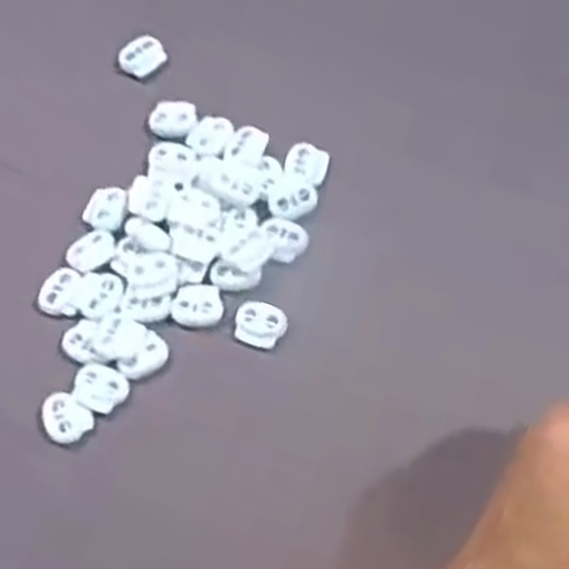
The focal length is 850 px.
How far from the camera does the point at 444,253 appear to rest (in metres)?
0.705

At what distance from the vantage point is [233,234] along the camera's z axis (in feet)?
1.295

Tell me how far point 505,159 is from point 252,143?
346mm

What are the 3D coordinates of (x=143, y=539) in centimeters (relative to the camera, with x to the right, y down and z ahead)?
(-6.3, 11.5, 38.3)

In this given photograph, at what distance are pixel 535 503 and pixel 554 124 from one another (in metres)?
0.514

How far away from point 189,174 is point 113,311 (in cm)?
7.5

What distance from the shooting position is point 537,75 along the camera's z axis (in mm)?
692

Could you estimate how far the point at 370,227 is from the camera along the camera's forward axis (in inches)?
26.99

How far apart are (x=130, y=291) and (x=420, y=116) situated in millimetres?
365

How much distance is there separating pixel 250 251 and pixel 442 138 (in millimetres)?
348

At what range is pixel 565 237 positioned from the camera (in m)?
0.712

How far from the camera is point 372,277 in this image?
0.689 metres

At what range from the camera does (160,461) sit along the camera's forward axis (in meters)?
0.378

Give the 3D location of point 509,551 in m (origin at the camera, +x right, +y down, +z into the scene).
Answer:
(0.069, 0.081, 0.247)

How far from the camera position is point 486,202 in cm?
70.7

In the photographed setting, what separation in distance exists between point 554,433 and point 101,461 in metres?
0.202

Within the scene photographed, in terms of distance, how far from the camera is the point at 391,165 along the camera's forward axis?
68.2cm

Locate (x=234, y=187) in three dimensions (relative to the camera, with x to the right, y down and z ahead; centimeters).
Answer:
(-2.1, -4.2, 40.2)
